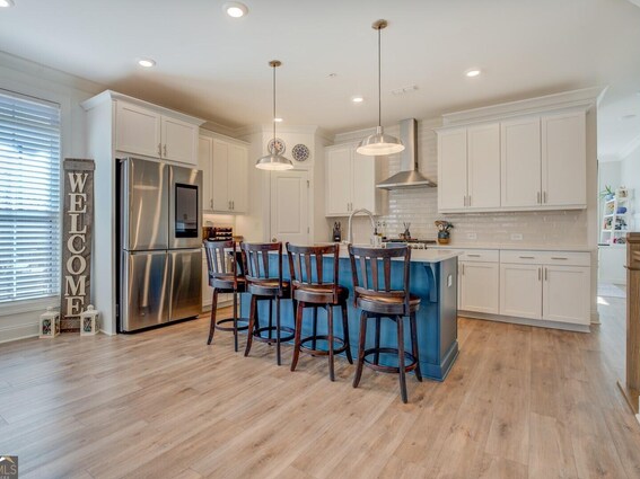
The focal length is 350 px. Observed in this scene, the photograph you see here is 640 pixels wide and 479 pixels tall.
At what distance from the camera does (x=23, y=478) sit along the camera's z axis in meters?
1.50

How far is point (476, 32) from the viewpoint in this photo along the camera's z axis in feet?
9.86

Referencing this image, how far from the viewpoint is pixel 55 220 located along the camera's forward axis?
3709mm

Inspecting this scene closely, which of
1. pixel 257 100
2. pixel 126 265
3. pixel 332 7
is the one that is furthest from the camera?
pixel 257 100

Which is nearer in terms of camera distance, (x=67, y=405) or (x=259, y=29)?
(x=67, y=405)

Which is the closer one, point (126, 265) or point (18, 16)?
point (18, 16)

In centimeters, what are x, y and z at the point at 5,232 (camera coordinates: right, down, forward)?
(-314, -7, 335)

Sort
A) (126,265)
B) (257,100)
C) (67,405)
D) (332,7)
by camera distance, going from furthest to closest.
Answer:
(257,100) > (126,265) > (332,7) > (67,405)

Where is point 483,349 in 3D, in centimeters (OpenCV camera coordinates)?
(153, 104, 334)

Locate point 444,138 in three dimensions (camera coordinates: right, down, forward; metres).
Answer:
(1.68, -1.38, 4.81)

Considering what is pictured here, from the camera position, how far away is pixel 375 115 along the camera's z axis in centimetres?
514

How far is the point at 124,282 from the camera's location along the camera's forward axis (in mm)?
3687

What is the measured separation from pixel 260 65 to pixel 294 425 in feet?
10.9

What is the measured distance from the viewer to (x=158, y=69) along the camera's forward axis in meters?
3.62

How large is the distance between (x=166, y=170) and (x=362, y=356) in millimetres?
3068

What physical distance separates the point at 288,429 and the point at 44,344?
2.89m

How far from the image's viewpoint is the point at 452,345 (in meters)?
2.99

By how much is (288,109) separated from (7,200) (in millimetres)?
3373

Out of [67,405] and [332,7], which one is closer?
[67,405]

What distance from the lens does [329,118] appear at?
5270 millimetres

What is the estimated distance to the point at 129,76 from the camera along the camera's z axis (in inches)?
148

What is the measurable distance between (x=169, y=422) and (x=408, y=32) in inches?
134

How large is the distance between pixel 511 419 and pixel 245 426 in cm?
155
